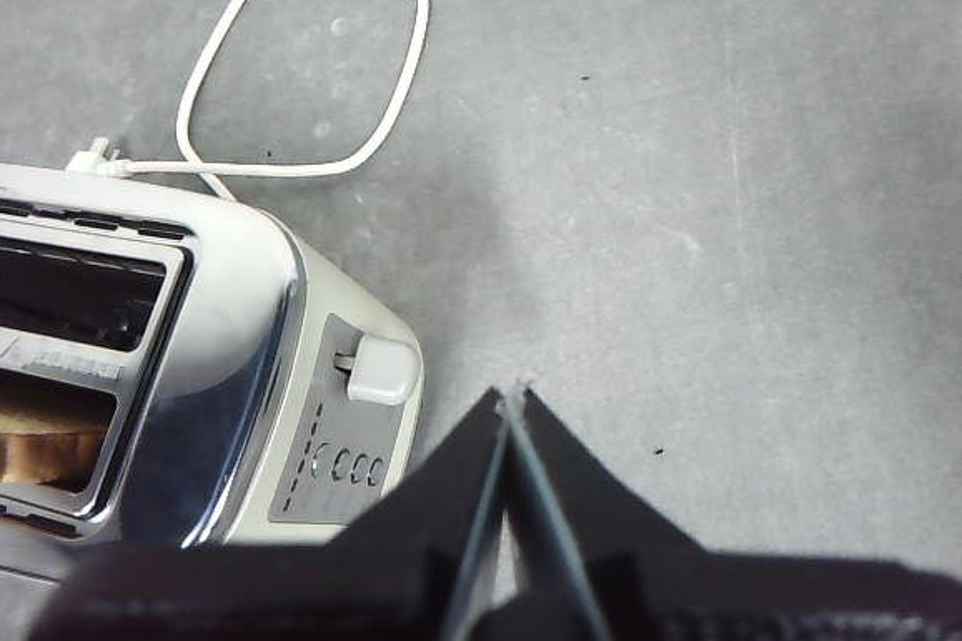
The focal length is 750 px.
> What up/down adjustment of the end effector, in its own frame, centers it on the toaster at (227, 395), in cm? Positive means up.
-7.5
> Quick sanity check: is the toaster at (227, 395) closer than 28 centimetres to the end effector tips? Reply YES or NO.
YES
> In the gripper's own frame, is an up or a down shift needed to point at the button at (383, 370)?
down
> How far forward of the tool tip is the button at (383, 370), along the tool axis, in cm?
16.1
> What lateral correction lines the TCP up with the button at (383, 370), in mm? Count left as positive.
58
